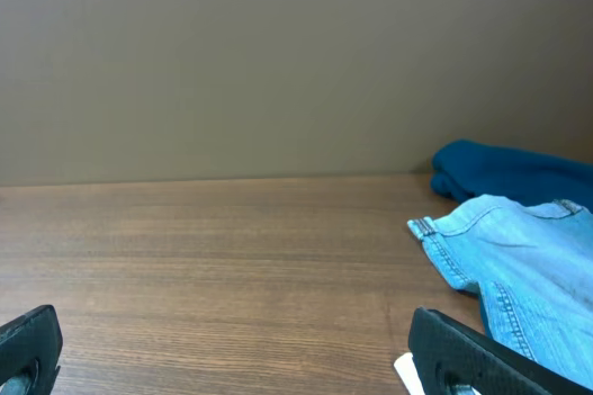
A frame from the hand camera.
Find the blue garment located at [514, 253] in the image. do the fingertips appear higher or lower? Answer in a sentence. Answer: The fingertips are lower in the image.
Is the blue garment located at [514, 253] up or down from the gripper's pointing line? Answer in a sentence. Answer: You'd move down.
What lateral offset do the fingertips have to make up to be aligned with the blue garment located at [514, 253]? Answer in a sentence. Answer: I'd say 270 mm right.
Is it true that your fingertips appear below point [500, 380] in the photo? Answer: No.
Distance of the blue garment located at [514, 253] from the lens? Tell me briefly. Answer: Estimated at 361 mm.
